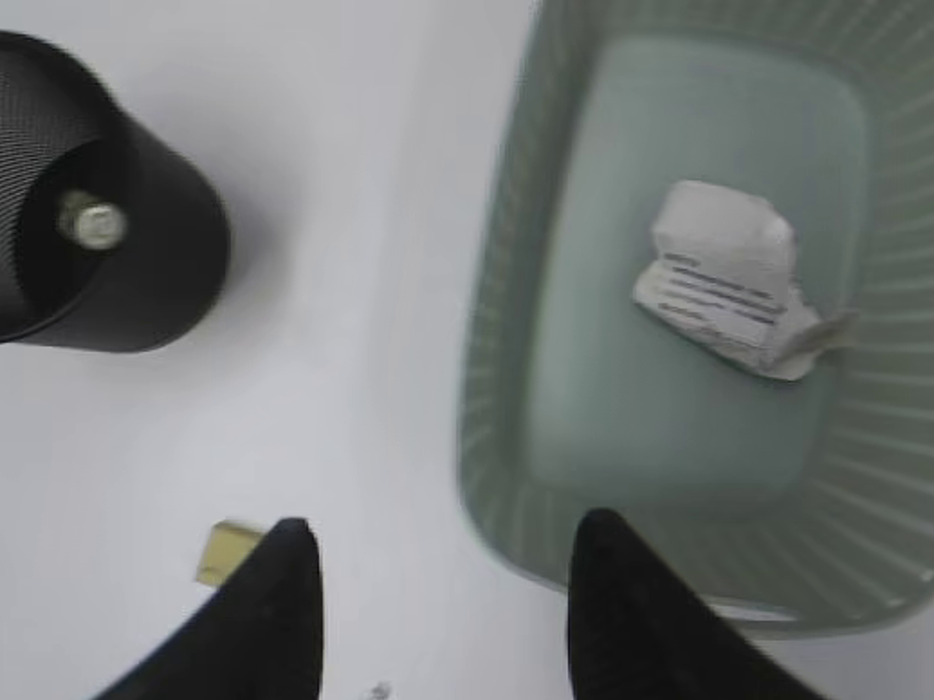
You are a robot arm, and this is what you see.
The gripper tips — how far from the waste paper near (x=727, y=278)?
8.5 inches in a straight line.
